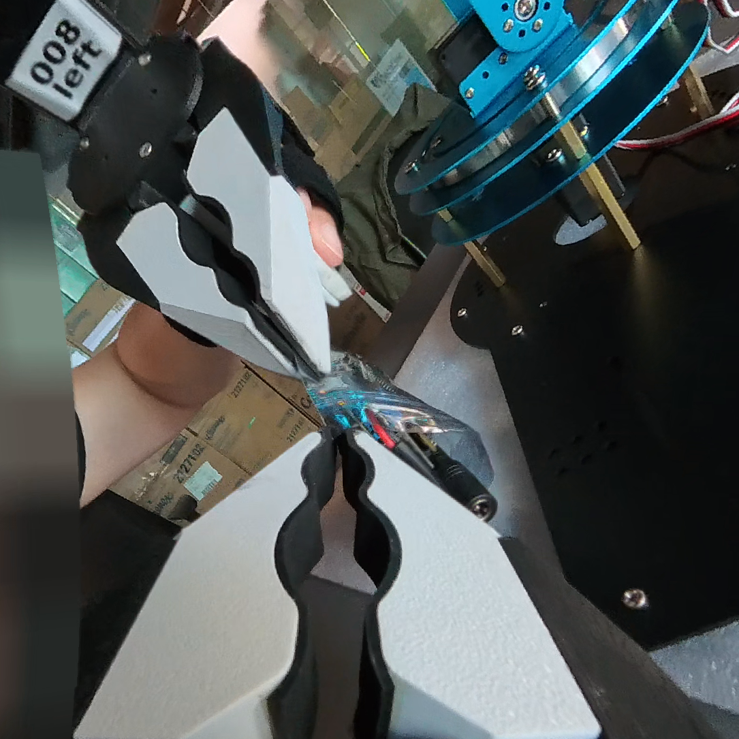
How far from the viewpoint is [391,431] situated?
146 mm

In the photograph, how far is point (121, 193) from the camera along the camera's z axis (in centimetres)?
21.8

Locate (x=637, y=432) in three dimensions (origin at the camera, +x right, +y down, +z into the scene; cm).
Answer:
(7.6, 2.0, 16.0)

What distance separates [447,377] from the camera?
0.905 ft

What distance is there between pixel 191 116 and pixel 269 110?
0.038m

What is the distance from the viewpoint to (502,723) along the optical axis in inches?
2.33

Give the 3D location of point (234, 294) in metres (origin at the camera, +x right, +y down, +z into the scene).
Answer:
(-0.044, -0.022, 0.184)

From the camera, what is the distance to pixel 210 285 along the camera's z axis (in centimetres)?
18.3

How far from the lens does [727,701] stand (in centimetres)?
10.2

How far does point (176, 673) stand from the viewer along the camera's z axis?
0.210 ft

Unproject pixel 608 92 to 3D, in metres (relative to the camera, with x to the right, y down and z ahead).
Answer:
(0.079, -0.088, 0.211)

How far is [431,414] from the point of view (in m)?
0.154

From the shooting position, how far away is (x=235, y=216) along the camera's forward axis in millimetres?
187
